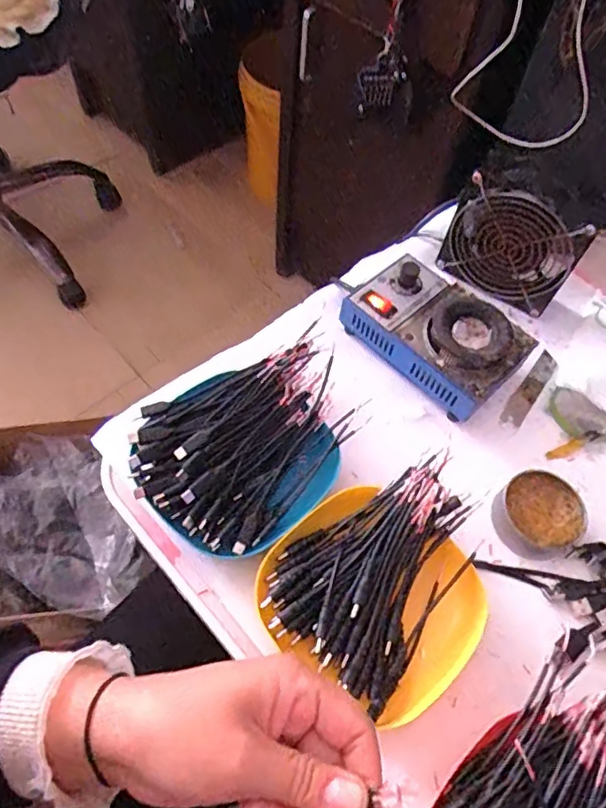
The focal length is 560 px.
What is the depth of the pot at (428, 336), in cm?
50.6
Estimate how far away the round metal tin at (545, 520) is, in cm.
44.1
